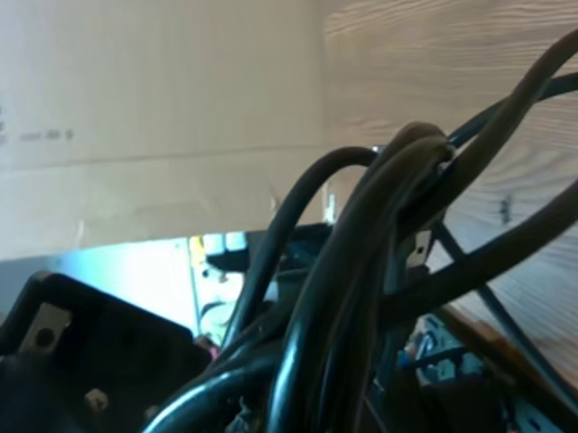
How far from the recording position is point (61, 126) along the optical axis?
859 mm

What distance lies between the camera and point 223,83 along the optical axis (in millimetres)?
899

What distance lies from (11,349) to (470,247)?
44.5 cm

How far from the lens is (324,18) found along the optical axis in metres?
0.882

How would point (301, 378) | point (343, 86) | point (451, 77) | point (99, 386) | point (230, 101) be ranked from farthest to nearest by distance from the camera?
point (230, 101) > point (343, 86) > point (451, 77) > point (99, 386) > point (301, 378)

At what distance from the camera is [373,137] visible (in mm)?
728

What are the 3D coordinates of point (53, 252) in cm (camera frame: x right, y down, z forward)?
(-40.1, 6.0, 90.6)

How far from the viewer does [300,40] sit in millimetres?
910

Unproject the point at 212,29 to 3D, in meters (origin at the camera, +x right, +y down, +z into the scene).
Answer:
(-0.129, -0.319, 0.876)

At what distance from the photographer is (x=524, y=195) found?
16.62 inches

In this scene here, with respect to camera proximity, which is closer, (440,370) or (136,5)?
(440,370)

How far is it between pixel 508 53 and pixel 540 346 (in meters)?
0.248

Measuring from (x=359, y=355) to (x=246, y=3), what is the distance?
2.951ft

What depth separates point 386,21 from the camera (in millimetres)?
640

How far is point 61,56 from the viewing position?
835 mm

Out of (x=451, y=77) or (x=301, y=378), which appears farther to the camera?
(x=451, y=77)

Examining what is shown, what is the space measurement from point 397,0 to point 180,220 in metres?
0.536

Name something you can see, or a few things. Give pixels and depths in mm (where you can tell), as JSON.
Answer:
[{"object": "cables", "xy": [371, 215]}, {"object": "cardboard sheet", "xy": [96, 40], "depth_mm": 841}]
